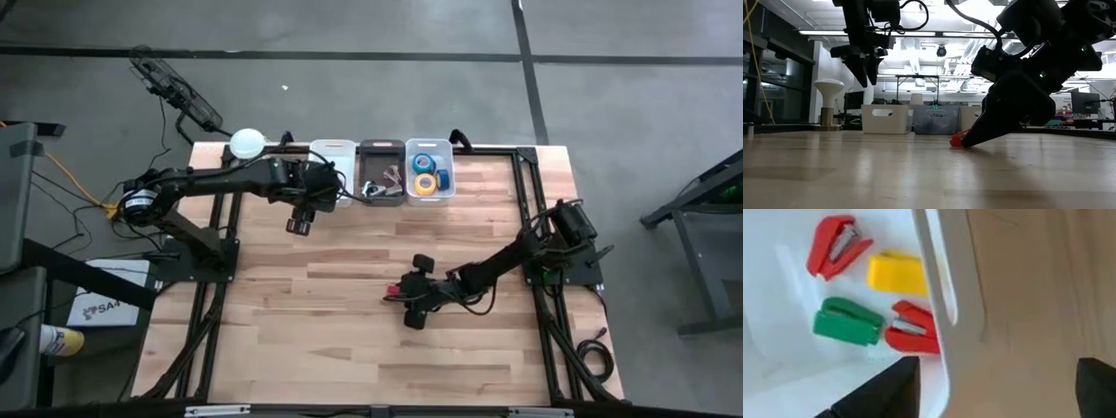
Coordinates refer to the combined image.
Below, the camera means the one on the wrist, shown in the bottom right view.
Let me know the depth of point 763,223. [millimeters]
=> Around 280 millimeters.
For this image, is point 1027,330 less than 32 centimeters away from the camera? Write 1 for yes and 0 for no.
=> 1
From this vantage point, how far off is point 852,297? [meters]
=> Around 0.269 meters.
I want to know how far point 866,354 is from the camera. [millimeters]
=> Around 272 millimeters.
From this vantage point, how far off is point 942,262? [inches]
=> Around 7.4 inches.
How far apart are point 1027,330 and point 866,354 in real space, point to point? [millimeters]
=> Around 105 millimeters.
